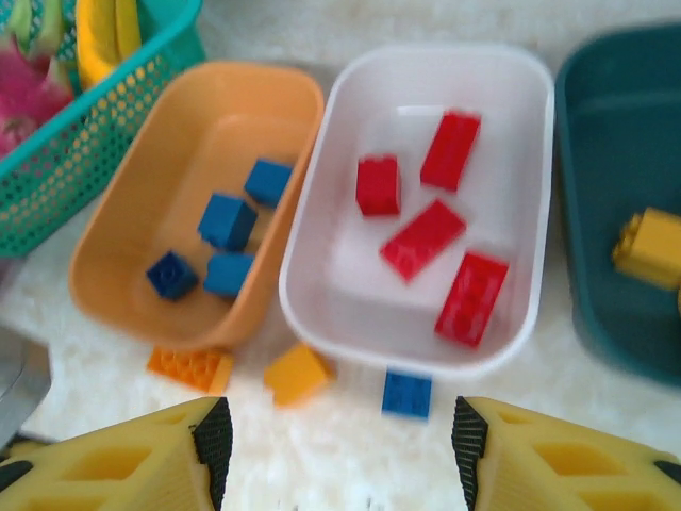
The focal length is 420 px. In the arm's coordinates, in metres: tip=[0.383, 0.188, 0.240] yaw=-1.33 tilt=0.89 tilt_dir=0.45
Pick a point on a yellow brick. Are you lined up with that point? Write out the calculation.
Yellow brick: at (297, 373)
Going straight down, the gripper lands at: (420, 433)
Gap right in the image ≈ -0.080 m
Gap up in the image ≈ 0.040 m
Image right, in the arm's axes = (cos(yaw), sin(yaw)) = (cos(-1.33), sin(-1.33)) = (0.238, -0.971)
Image up, in the arm's axes = (-sin(yaw), cos(yaw)) = (0.971, 0.238)
Move = gap right * image right + gap up * image up = -0.080 * (0.238, -0.971) + 0.040 * (0.971, 0.238) = (0.020, 0.087) m
Goal = tip + move = (0.383, 0.188) + (0.020, 0.087) = (0.403, 0.275) m
Length of the move = sqrt(0.020^2 + 0.087^2) = 0.089 m
Lined up (within 0.02 m)? 0.089 >= 0.02, so no
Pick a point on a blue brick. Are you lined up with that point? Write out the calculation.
Blue brick: at (407, 393)
Going straight down, the gripper lands at: (420, 433)
Gap right in the image ≈ -0.005 m
Gap up in the image ≈ 0.025 m
Image right, in the arm's axes = (cos(yaw), sin(yaw)) = (cos(-1.33), sin(-1.33)) = (0.238, -0.971)
Image up, in the arm's axes = (-sin(yaw), cos(yaw)) = (0.971, 0.238)
Move = gap right * image right + gap up * image up = -0.005 * (0.238, -0.971) + 0.025 * (0.971, 0.238) = (0.023, 0.011) m
Goal = tip + move = (0.383, 0.188) + (0.023, 0.011) = (0.406, 0.199) m
Length of the move = sqrt(0.023^2 + 0.011^2) = 0.025 m
Lined up (within 0.02 m)? 0.025 >= 0.02, so no
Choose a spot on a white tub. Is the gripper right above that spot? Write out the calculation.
White tub: at (529, 229)
Going straight down, the gripper lands at: (420, 433)
Gap right in the image ≈ 0.086 m
Gap up in the image ≈ 0.122 m
Image right, in the arm's axes = (cos(yaw), sin(yaw)) = (cos(-1.33), sin(-1.33)) = (0.238, -0.971)
Image up, in the arm's axes = (-sin(yaw), cos(yaw)) = (0.971, 0.238)
Move = gap right * image right + gap up * image up = 0.086 * (0.238, -0.971) + 0.122 * (0.971, 0.238) = (0.139, -0.054) m
Goal = tip + move = (0.383, 0.188) + (0.139, -0.054) = (0.522, 0.134) m
Length of the move = sqrt(0.139^2 + (-0.054)^2) = 0.149 m
Lined up (within 0.02 m)? 0.149 >= 0.02, so no
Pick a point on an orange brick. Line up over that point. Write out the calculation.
Orange brick: at (192, 367)
Going straight down, the gripper lands at: (420, 433)
Gap right in the image ≈ -0.170 m
Gap up in the image ≈ 0.050 m
Image right, in the arm's axes = (cos(yaw), sin(yaw)) = (cos(-1.33), sin(-1.33)) = (0.238, -0.971)
Image up, in the arm's axes = (-sin(yaw), cos(yaw)) = (0.971, 0.238)
Move = gap right * image right + gap up * image up = -0.170 * (0.238, -0.971) + 0.050 * (0.971, 0.238) = (0.008, 0.177) m
Goal = tip + move = (0.383, 0.188) + (0.008, 0.177) = (0.391, 0.365) m
Length of the move = sqrt(0.008^2 + 0.177^2) = 0.177 m
Lined up already (within 0.02 m)? 0.177 >= 0.02, so no
